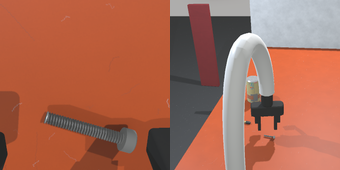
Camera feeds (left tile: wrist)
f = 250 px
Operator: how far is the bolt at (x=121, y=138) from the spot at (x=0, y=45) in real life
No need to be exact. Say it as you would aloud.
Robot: Seventy millimetres
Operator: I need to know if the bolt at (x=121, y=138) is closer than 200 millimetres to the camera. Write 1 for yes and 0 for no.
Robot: 1
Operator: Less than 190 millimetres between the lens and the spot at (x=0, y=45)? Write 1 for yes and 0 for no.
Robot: 1
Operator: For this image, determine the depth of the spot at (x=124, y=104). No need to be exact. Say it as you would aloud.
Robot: One hundred twenty-one millimetres
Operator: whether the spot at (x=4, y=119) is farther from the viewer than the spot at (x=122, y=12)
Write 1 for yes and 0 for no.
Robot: 1
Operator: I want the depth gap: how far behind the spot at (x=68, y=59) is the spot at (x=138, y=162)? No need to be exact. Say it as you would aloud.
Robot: Thirty millimetres
